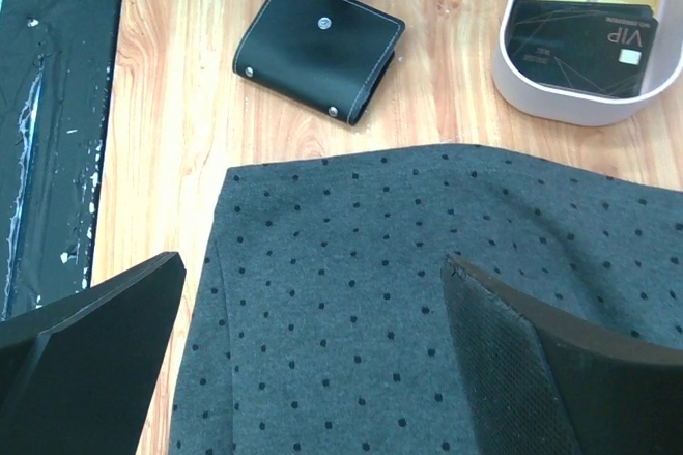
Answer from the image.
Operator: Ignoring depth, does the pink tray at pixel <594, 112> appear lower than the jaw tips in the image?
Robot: no
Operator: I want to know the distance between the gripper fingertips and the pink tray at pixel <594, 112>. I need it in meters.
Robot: 0.219
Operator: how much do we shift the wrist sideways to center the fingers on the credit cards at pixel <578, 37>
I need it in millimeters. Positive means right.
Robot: 172
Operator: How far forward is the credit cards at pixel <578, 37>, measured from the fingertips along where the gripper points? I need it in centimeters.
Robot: 19.1
